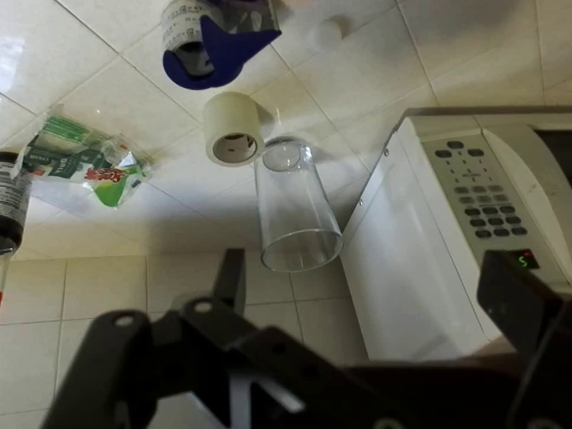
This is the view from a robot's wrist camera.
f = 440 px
The point at (152, 137) sits four hundred sixty-two millimetres from the camera.
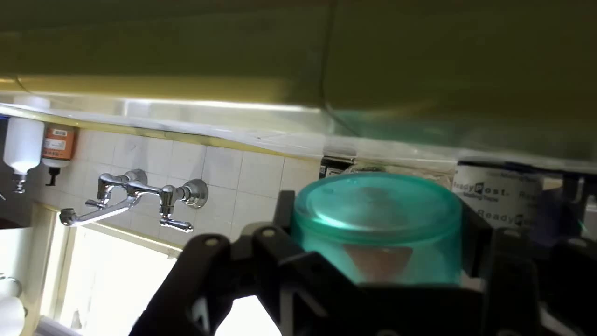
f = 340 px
The point at (339, 31) sits ninety-three millimetres from the camera.
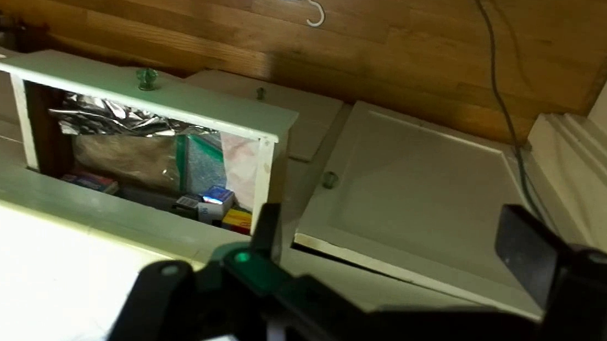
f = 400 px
The point at (579, 101) sits one thousand ninety-five millimetres from the camera.
